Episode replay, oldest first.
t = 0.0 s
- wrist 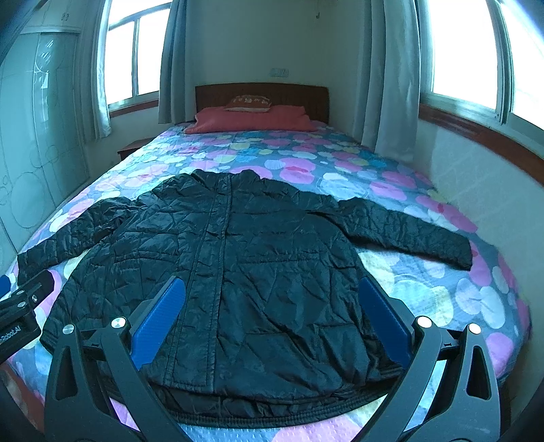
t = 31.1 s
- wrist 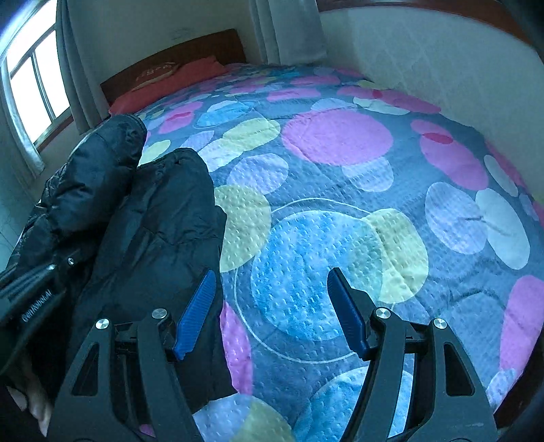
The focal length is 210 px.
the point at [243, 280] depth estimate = 162 mm
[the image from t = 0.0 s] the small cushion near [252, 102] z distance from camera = 1387 mm
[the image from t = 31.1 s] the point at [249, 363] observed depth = 119 mm
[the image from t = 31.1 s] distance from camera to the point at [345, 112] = 316 mm
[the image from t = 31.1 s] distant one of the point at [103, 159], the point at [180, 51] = The point at [180, 51]
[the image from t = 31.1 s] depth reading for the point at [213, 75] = 1048 mm
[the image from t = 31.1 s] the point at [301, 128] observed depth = 299 mm
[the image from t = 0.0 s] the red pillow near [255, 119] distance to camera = 1368 mm
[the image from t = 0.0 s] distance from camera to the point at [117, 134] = 1637 mm
